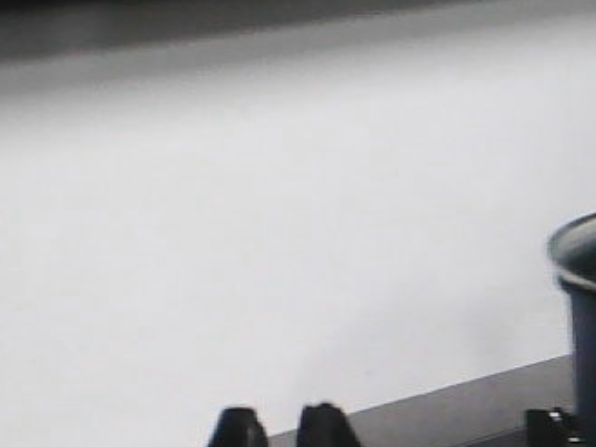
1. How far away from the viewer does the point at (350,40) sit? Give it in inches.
23.9
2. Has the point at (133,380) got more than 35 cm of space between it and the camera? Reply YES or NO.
YES.
